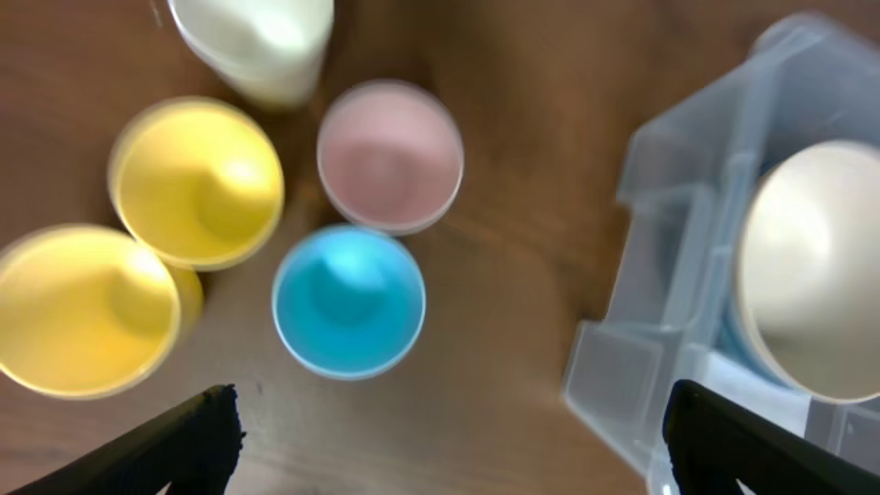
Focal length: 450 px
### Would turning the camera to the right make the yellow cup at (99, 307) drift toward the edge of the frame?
yes

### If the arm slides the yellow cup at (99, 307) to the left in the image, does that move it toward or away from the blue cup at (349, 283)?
away from

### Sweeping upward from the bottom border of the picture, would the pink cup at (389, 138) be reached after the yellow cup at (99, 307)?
yes

